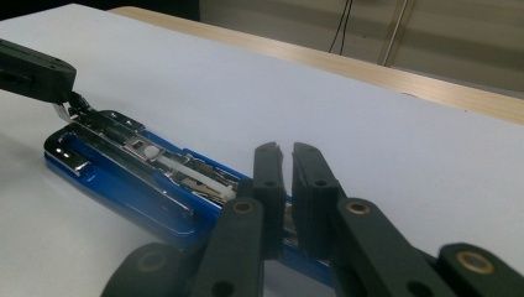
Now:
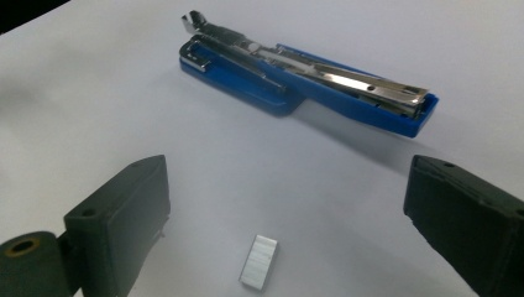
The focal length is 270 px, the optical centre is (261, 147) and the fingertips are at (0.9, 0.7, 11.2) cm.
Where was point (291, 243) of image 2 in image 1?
out of view
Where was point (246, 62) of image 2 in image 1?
[139, 170]
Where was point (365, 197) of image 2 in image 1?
out of view
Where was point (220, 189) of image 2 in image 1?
out of view
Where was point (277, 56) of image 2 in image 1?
[183, 167]
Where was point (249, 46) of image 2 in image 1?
[145, 149]
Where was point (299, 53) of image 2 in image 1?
[213, 166]
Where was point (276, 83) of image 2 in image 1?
[180, 203]
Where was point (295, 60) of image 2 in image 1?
[207, 175]
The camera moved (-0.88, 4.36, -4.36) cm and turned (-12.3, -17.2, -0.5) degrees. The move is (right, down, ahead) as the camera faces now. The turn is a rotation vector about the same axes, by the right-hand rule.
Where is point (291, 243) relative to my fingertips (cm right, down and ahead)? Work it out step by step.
Match in image 1: out of view, so can't triangulate
Depth by eye ≈ 14.4 cm
Right of the camera = (x - centre x) × depth / focal length = (291 - 261) × 14.4 / 270 = 1.6 cm
Down from the camera = (y - centre y) × depth / focal length = (243 - 147) × 14.4 / 270 = 5.1 cm
Offset = (right, down, depth) - fingertips = (1.6, 5.1, 14.4) - (0.9, 0.7, 11.2) = (0.7, 4.4, 3.2) cm
Between the fingers? no
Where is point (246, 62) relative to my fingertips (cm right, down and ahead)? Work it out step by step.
Match in image 1: (139, 170)
Lens distortion: small
With the camera's turn undone = (139, 170) rotated by (12.3, 17.2, 0.5) degrees = (227, 111)
Shift in y = 111 - 62 = 49 px
Pixels from centre = 111 - 147 = -36 px
Depth = (focal length × move down - pixels from centre × move ahead) / shift = (270 × 4.36 - (-36) × (-4.36)) / 49 = (1177.2 - 156.96) / 49 = 1020.24 / 49 = 20.8 cm
Right of the camera = (x - centre x) × depth / focal length = (246 - 261) × 20.8 / 270 = -1.2 cm
Down from the camera = (y - centre y) × depth / focal length = (62 - 147) × 20.8 / 270 = -6.5 cm
Offset = (right, down, depth) - fingertips = (-1.2, -6.5, 20.8) - (0.9, 0.7, 11.2) = (-2.1, -7.2, 9.6) cm
Between the fingers? no
